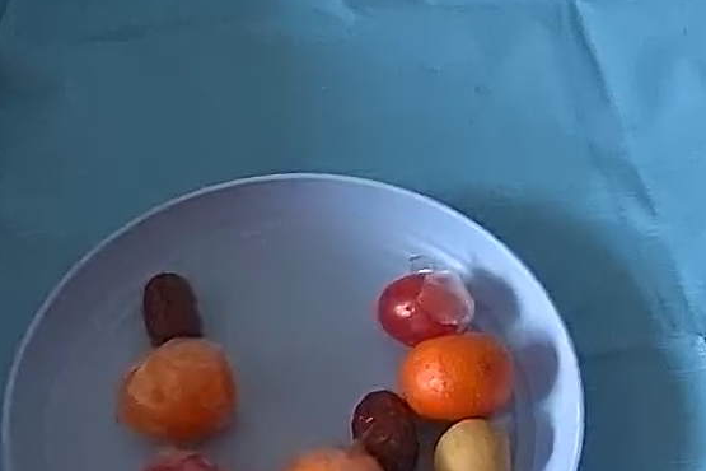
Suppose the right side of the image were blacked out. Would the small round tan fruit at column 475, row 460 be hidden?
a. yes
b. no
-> a.
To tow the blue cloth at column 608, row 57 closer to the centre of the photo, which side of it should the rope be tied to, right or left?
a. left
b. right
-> a.
